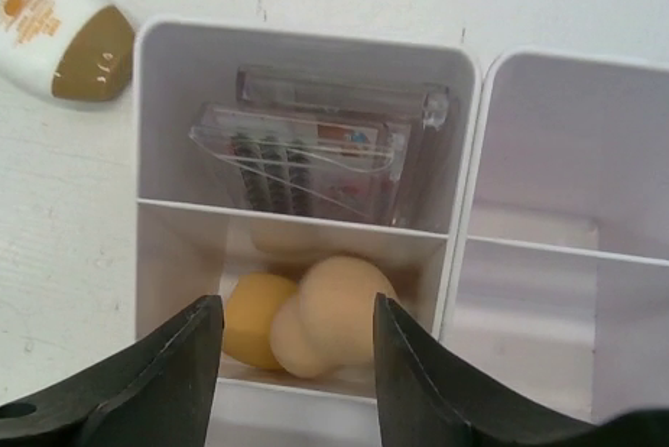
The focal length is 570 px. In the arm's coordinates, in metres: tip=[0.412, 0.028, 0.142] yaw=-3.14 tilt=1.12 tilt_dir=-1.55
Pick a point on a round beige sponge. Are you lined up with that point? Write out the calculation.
Round beige sponge: pixel (340, 290)
Spot straight below the gripper: (306, 328)
Error right in the image ≈ 0.012 m
Error up in the image ≈ 0.013 m
Image right, in the arm's axes = (cos(yaw), sin(yaw)) = (cos(-3.14), sin(-3.14)) = (-1.000, -0.002)
Image up, in the arm's axes = (-sin(yaw), cos(yaw)) = (0.002, -1.000)
Move = error right × image right + error up × image up = 0.012 × (-1.000, -0.002) + 0.013 × (0.002, -1.000) = (-0.012, -0.013) m
Target = tip + move = (0.412, 0.028) + (-0.012, -0.013) = (0.400, 0.015) m
Length of the move = √((-0.012)² + (-0.013)²) = 0.018 m
Lined up (within 0.02 m)? 0.018 < 0.02, so yes
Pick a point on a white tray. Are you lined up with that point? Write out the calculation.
White tray: pixel (603, 272)
Spot straight below the gripper: (306, 328)
Error right in the image ≈ 0.095 m
Error up in the image ≈ 0.016 m
Image right, in the arm's axes = (cos(yaw), sin(yaw)) = (cos(-3.14), sin(-3.14)) = (-1.000, -0.002)
Image up, in the arm's axes = (-sin(yaw), cos(yaw)) = (0.002, -1.000)
Move = error right × image right + error up × image up = 0.095 × (-1.000, -0.002) + 0.016 × (0.002, -1.000) = (-0.095, -0.016) m
Target = tip + move = (0.412, 0.028) + (-0.095, -0.016) = (0.317, 0.012) m
Length of the move = √((-0.095)² + (-0.016)²) = 0.096 m
Lined up (within 0.02 m)? 0.096 ≥ 0.02, so no
